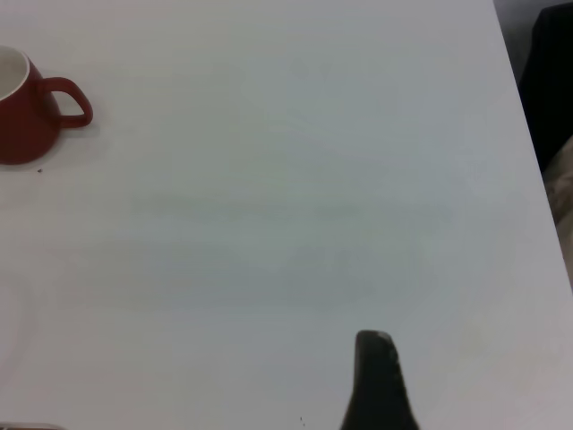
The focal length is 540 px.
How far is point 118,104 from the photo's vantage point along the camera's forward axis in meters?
0.592

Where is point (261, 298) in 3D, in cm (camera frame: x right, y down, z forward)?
(-1.8, 7.1, 48.8)

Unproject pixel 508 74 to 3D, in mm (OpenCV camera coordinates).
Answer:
(260, -166, 628)

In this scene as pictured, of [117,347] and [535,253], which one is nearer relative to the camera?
[117,347]

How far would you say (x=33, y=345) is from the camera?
1.519 ft

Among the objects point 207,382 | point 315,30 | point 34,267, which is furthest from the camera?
point 315,30

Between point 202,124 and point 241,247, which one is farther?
point 202,124

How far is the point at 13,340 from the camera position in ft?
1.524

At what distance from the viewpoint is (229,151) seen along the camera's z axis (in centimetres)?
56.5

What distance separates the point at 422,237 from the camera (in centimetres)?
52.3

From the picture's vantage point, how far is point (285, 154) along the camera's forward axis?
0.566m

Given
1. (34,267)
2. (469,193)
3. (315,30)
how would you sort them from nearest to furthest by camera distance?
1. (34,267)
2. (469,193)
3. (315,30)

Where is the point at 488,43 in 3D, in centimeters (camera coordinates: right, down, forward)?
(24.5, -20.9, 65.1)

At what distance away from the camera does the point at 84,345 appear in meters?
0.464

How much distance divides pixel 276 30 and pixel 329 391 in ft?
1.380

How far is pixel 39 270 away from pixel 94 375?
0.114 m

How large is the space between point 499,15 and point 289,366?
0.606m

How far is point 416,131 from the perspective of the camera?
585 millimetres

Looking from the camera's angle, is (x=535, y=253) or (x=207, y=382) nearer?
(x=207, y=382)

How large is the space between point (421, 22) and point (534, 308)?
0.367 metres

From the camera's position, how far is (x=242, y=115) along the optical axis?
58.9 cm

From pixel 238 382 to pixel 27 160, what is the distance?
1.001ft

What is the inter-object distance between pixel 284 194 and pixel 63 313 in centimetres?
22.9
